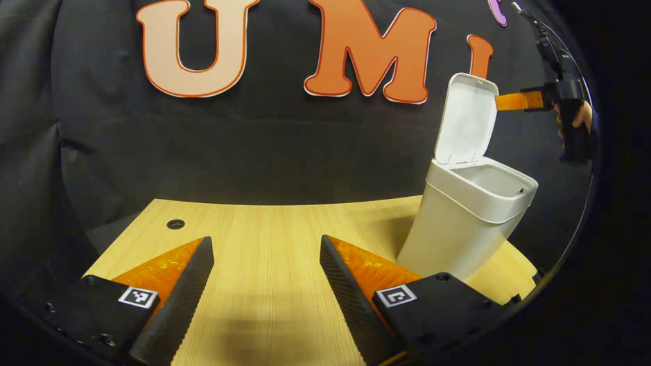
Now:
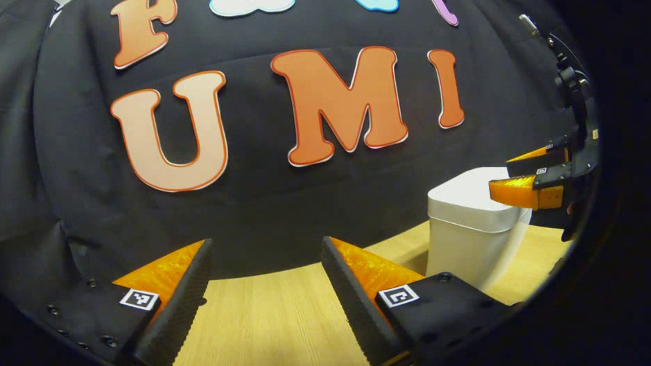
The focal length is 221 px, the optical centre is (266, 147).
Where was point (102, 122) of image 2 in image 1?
[125, 27]
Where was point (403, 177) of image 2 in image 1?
[410, 140]
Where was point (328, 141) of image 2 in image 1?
[348, 79]
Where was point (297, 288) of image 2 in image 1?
[275, 227]
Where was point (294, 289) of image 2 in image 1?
[272, 228]
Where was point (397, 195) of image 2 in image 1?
[400, 155]
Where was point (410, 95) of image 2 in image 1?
[439, 63]
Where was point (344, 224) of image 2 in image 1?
[341, 167]
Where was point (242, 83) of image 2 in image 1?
[275, 6]
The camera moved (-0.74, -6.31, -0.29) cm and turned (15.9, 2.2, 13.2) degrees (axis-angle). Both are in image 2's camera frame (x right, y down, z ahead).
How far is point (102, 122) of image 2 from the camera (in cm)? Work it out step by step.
Match in image 1: (125, 27)
Lens distortion: too large to triangulate
Estimated depth ~ 46.9 cm
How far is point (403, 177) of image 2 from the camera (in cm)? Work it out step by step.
Match in image 1: (410, 140)
Lens distortion: too large to triangulate
Estimated depth ~ 53.3 cm
